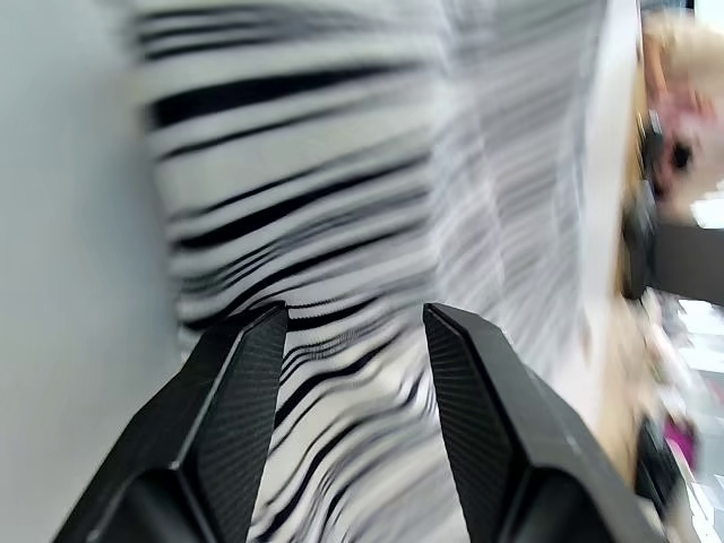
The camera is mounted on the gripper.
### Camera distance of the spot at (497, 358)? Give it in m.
around 0.066 m

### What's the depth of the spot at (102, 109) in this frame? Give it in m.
around 0.076 m

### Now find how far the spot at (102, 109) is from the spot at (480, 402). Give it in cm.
around 10.0 cm

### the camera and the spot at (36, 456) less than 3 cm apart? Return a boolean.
false

